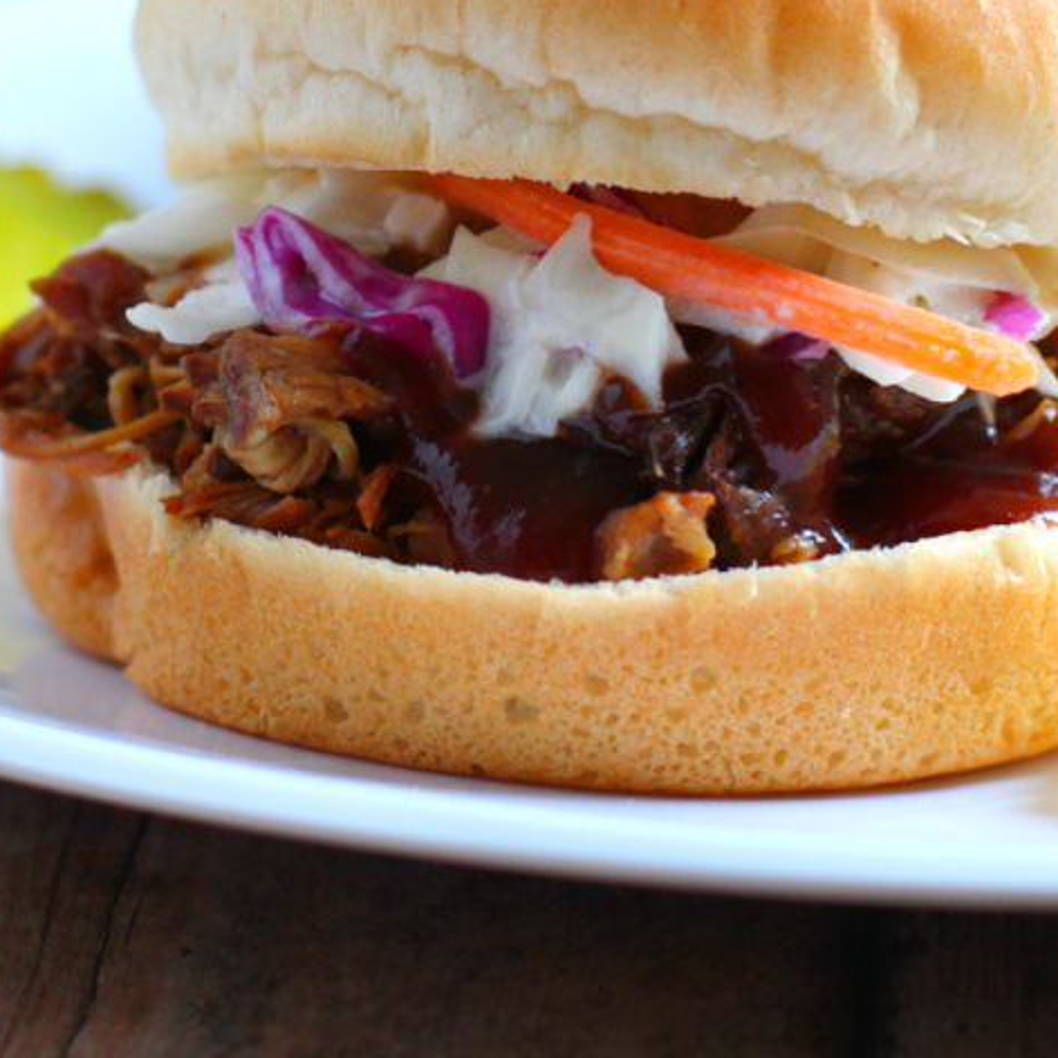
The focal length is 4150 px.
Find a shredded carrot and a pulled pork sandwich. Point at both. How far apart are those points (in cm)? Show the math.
Shredded carrot: pixel (754, 288), depth ≈ 31.9 cm
Pulled pork sandwich: pixel (675, 279), depth ≈ 32.0 cm
Offset across the image ≈ 0.6 cm
Depth offset = 32.0 - 31.9 = 0.1 cm
Straight-line distance = √(offset across the image² + depth offset²) = √(0.6² + 0.1²) = 0.6 cm
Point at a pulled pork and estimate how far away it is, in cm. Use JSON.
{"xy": [588, 478], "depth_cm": 32.2}
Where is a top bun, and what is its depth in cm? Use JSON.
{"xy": [725, 3], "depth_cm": 31.0}
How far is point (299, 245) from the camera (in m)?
0.332
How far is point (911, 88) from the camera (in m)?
0.314
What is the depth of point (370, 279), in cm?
33.0
